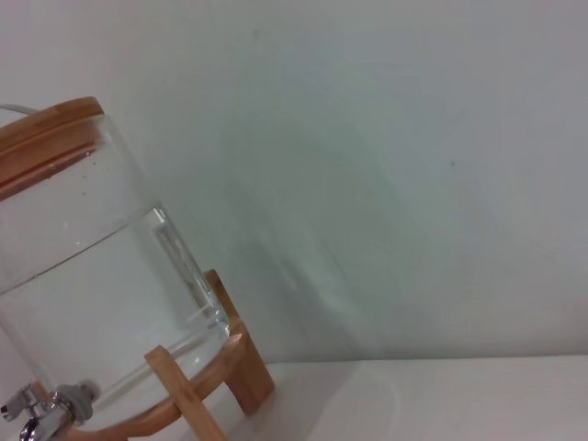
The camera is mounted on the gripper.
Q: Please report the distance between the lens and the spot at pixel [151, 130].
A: 0.567 meters.
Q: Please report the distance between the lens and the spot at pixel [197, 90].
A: 0.506 meters.
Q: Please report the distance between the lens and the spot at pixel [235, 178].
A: 0.534 meters.
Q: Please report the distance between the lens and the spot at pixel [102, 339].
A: 0.407 meters.
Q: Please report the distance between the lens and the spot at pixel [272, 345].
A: 0.632 meters.
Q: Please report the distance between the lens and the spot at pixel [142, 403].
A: 0.419 meters.
